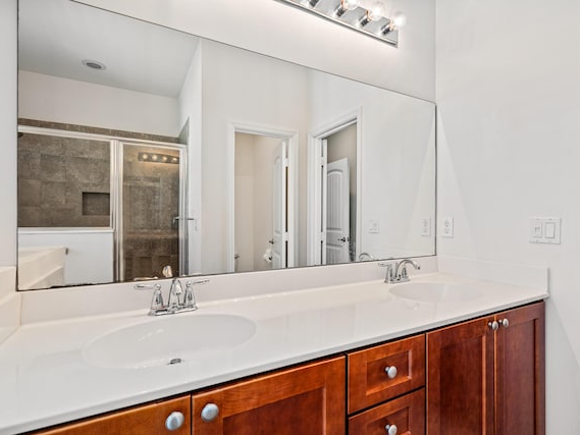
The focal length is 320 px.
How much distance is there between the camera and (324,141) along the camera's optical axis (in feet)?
5.04

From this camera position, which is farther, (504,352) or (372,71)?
(372,71)

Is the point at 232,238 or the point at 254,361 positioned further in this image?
the point at 232,238

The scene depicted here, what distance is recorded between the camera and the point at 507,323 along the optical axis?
3.84ft

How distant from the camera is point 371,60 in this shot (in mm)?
1629

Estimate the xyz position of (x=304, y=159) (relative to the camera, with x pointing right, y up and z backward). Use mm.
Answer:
(67, 265, -1474)

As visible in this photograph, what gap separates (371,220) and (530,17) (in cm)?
113

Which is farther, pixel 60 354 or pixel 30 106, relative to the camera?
pixel 30 106

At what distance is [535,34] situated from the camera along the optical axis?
1.38 metres

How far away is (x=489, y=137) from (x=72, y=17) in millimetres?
1753

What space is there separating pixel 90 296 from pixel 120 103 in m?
0.66

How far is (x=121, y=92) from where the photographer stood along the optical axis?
3.74 feet

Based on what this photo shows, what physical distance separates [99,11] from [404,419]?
1607 millimetres

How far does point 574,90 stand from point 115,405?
1.80 metres

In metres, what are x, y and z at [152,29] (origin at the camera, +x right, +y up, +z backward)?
(-0.49, 0.67, -1.16)

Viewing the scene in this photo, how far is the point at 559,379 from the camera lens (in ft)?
4.24

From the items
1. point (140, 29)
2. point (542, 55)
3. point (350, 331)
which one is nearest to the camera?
point (350, 331)

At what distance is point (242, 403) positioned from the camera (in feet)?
2.28

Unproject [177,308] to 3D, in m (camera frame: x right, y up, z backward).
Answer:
(-0.37, -0.30, -1.08)

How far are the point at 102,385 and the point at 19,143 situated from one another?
79 centimetres

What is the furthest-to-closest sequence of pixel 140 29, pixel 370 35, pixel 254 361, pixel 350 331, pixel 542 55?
1. pixel 370 35
2. pixel 542 55
3. pixel 140 29
4. pixel 350 331
5. pixel 254 361

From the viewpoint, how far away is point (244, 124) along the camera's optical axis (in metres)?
1.33

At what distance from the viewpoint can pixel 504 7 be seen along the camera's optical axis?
4.91 feet
